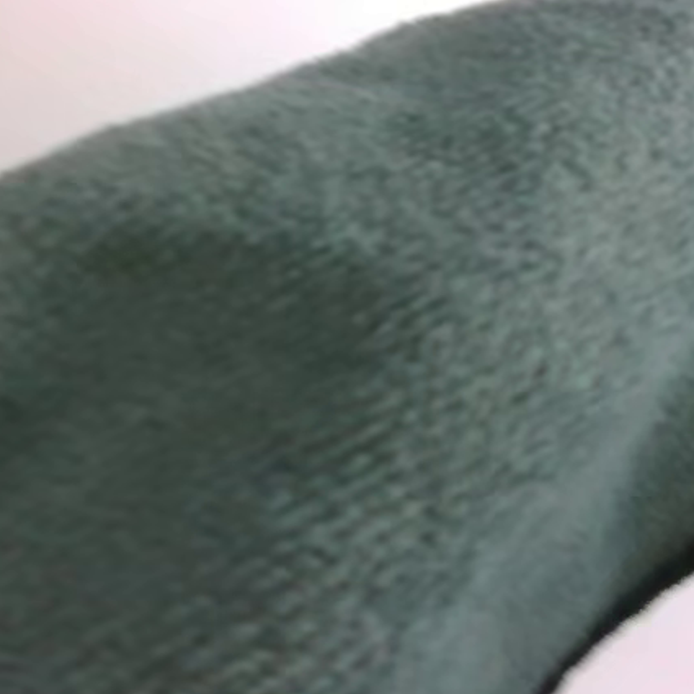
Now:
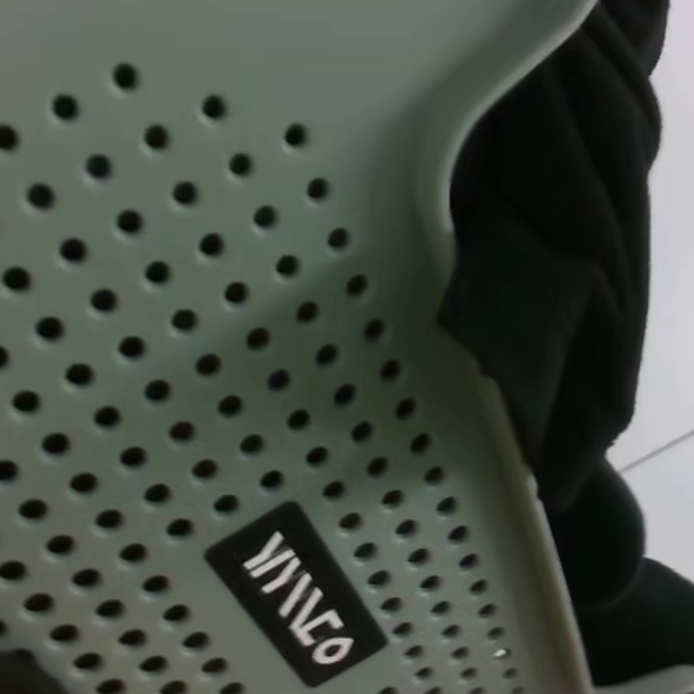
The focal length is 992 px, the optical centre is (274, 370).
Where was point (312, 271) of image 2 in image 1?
out of view
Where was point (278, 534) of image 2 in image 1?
out of view
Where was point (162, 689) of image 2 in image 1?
out of view
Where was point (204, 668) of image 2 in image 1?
out of view
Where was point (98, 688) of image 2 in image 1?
out of view
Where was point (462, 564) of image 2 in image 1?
out of view
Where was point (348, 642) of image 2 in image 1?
out of view
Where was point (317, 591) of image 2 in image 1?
out of view
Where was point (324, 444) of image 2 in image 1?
out of view
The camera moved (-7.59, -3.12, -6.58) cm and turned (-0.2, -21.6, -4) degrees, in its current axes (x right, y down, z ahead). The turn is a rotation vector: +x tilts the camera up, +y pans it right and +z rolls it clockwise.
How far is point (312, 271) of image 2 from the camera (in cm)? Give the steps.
In image 1: out of view, so can't triangulate
Depth: about 16.9 cm
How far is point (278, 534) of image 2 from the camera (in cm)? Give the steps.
In image 1: out of view, so can't triangulate
Depth: about 19.8 cm
